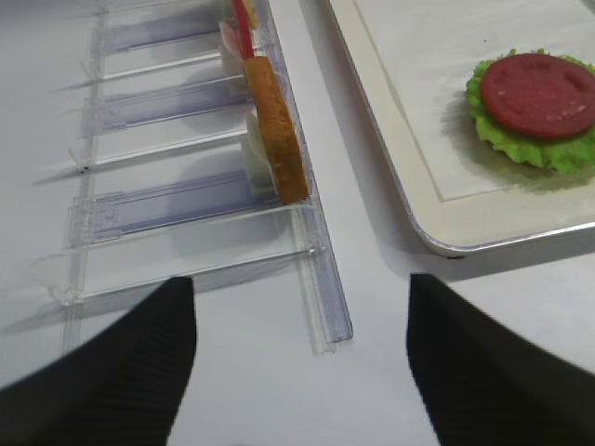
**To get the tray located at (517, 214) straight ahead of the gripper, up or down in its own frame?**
Down

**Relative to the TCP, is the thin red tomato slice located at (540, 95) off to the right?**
Yep

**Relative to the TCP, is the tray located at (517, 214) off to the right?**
Yep

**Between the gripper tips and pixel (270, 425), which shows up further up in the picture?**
The gripper tips

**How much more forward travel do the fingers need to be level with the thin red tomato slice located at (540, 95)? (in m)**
0.234 meters

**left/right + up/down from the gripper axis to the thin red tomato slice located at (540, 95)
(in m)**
0.177 meters to the right / 0.021 meters up

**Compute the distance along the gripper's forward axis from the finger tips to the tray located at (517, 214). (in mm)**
184 millimeters

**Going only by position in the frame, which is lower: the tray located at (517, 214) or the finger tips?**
The finger tips

